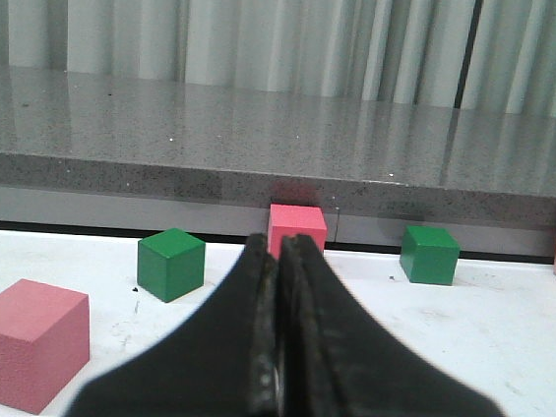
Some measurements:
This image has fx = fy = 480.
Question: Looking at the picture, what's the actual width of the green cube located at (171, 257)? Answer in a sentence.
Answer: For the green cube located at (171, 257), the width is 6.4 cm.

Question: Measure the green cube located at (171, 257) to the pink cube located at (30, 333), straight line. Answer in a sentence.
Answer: The direct distance between the green cube located at (171, 257) and the pink cube located at (30, 333) works out to 15.0 cm.

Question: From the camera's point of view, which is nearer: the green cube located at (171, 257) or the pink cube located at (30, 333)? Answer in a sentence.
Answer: Measured from the camera, the closer of the green cube located at (171, 257) and the pink cube located at (30, 333) is the pink cube.

